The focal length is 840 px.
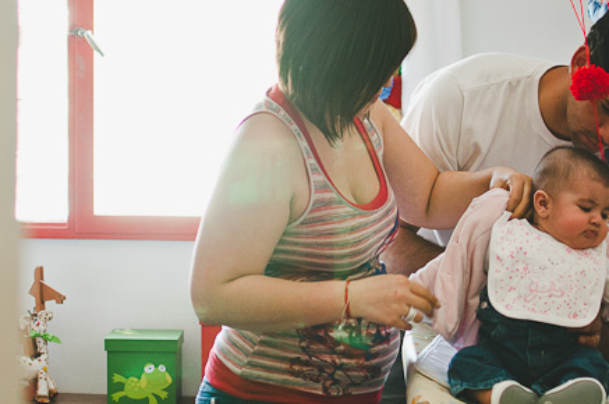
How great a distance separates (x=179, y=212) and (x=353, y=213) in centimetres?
174

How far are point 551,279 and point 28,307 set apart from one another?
1.71 metres

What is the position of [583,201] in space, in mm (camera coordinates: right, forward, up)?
(527, 1692, 2)

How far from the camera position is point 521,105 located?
1.81 meters

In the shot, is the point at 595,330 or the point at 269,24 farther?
the point at 269,24

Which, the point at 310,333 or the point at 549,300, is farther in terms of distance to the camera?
the point at 549,300

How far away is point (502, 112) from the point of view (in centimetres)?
180

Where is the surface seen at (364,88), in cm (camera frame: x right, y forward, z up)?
(8, 118, 16)

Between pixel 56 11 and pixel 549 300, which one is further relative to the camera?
pixel 56 11

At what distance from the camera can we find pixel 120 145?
2.86 m

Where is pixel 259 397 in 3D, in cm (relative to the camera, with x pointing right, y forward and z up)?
(-6, 120, -28)

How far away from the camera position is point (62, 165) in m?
2.85

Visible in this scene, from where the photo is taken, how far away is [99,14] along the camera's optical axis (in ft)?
9.28

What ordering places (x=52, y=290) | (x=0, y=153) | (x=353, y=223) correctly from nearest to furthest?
1. (x=0, y=153)
2. (x=353, y=223)
3. (x=52, y=290)

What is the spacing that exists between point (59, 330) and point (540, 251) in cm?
174

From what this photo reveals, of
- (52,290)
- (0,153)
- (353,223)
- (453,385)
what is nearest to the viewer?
(0,153)

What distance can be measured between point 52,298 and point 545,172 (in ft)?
5.28

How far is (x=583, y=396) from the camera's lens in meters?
1.50

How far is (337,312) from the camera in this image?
1.13 m

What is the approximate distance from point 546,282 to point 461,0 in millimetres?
1371

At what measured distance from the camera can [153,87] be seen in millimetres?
2847

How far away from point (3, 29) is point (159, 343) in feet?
8.00

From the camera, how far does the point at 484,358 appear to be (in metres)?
1.65
